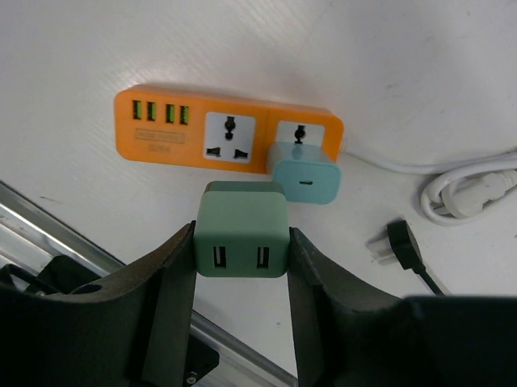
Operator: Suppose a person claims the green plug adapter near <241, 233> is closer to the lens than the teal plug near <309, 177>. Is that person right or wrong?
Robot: right
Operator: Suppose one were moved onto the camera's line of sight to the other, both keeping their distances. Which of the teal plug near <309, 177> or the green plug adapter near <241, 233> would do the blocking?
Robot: the green plug adapter
